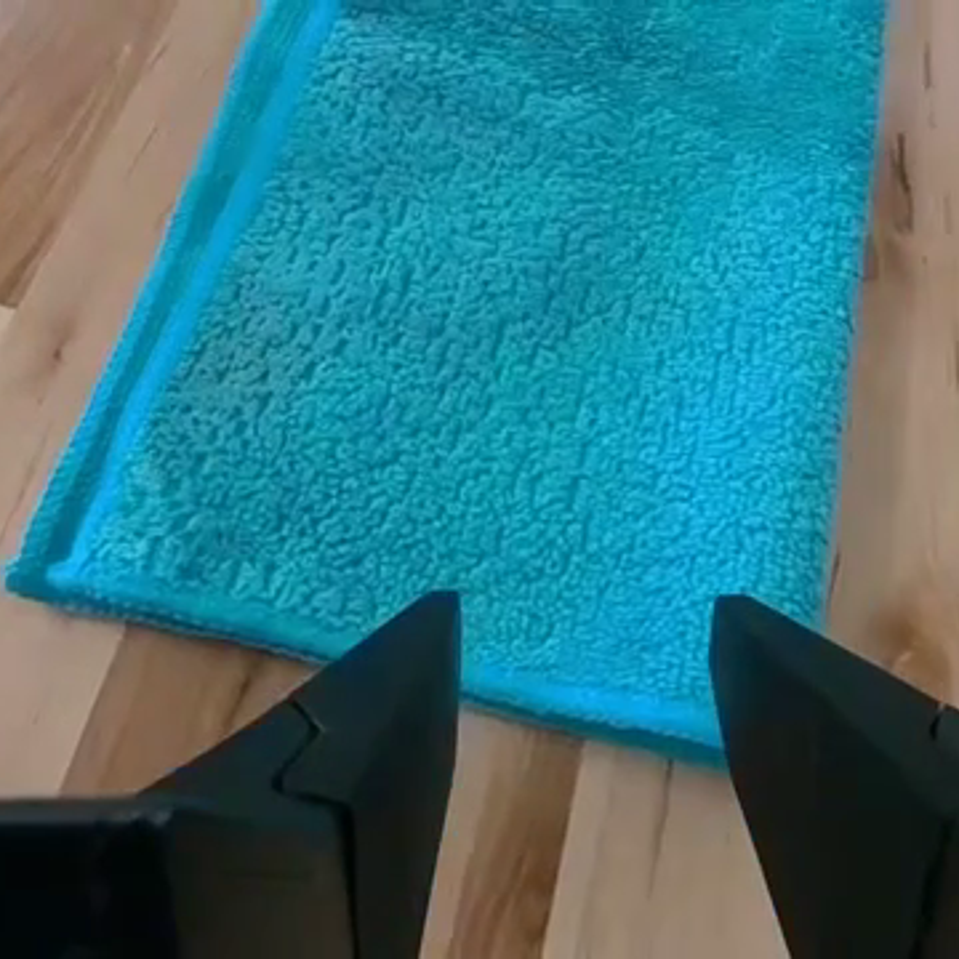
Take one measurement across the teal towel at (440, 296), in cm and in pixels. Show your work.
Real size: about 15.4 cm
Edges: (171, 231), (842, 393)
Size in pixels = sqrt((842 - 171)^2 + (393 - 231)^2) = 690 px
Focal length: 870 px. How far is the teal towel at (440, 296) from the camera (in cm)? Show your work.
Depth = focal length * real size / size in pixels = 870 * 15.4 / 690 = 19.4 cm
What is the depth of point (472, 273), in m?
0.194
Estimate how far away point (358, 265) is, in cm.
19.0
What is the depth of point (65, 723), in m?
0.153
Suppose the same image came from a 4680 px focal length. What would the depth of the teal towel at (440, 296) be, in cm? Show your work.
Depth = focal length * real size / size in pixels = 4680 * 15.4 / 690 = 104.5 cm
